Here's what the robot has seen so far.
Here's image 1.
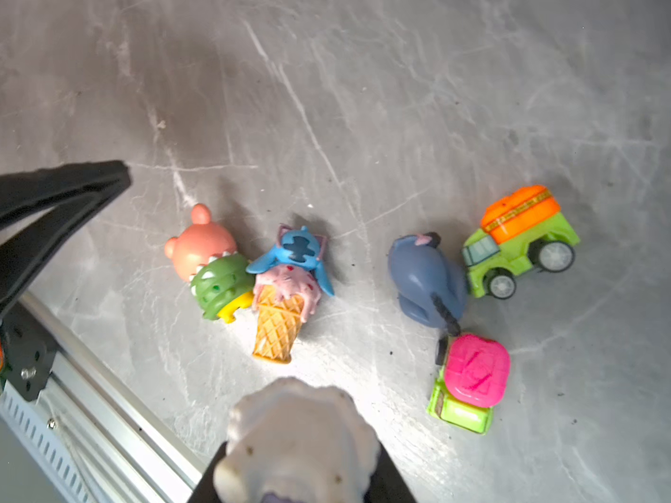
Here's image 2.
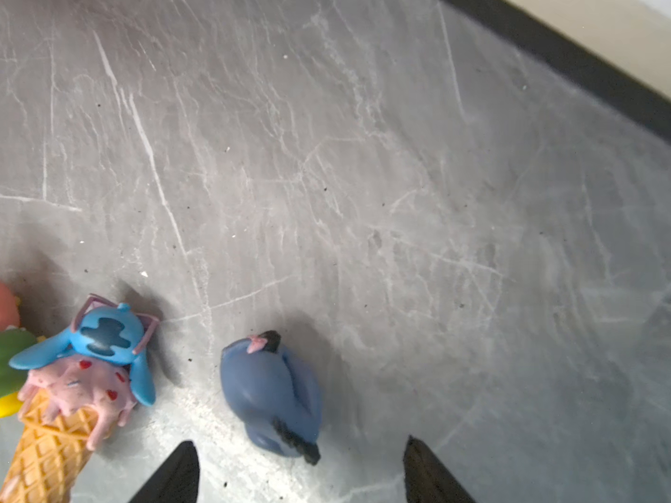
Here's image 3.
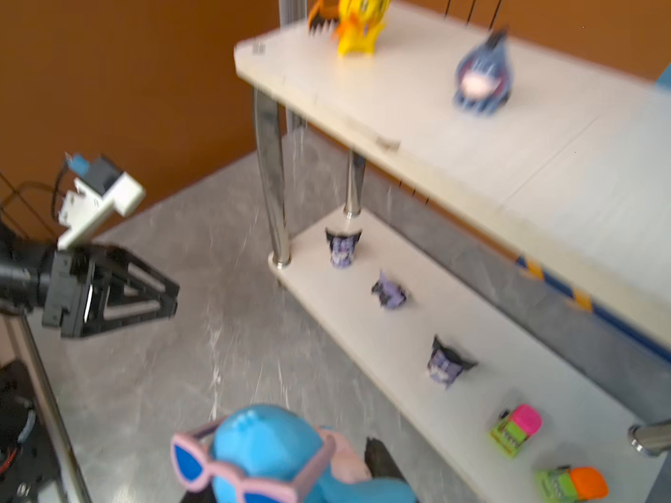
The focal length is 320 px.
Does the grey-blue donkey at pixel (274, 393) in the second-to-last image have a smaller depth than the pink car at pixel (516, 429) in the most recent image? yes
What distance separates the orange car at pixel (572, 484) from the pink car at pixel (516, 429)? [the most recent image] 57 mm
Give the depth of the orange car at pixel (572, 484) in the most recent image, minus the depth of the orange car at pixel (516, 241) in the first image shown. 164 mm
